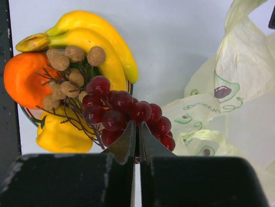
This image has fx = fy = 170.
Which is farther from the spot the photo was taken from, the yellow fruit near <58, 133> or the surface at <250, 41>?
=> the yellow fruit near <58, 133>
The surface at <60, 146> to the yellow fruit near <58, 133>, how far?
=> roughly 2.0 centimeters
How far is the surface at <45, 68> from me, looking through this camera?
=> roughly 24.0 centimeters
Camera distance of the surface at <60, 146>?
=> roughly 24.5 centimeters
